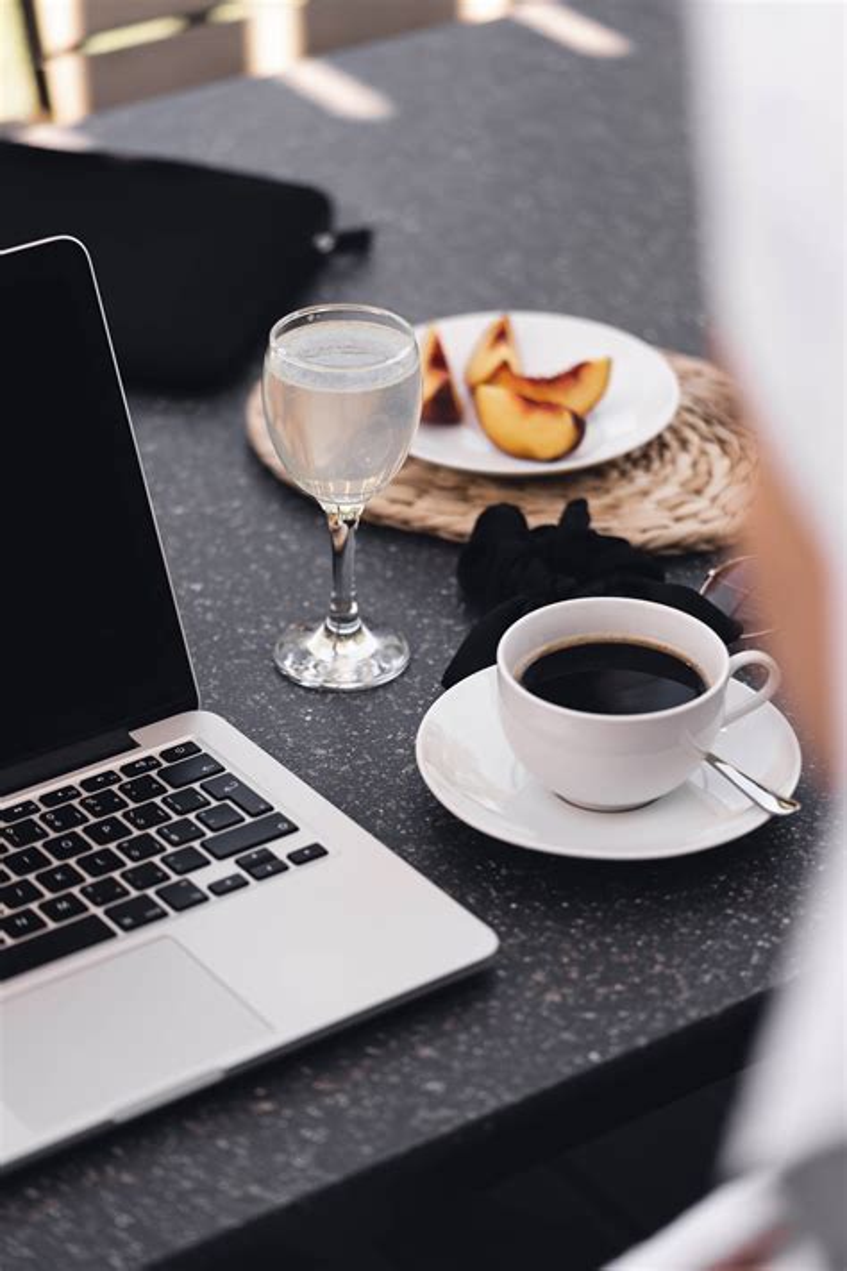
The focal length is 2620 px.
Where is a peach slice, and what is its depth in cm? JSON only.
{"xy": [561, 385], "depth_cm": 143.9}
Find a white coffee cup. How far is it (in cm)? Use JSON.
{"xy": [619, 740], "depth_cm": 110.2}
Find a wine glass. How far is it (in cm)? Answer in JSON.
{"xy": [342, 465], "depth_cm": 123.7}
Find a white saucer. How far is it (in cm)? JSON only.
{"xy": [567, 828], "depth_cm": 112.7}
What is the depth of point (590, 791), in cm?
112.0
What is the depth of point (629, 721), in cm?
109.6
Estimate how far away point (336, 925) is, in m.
1.079
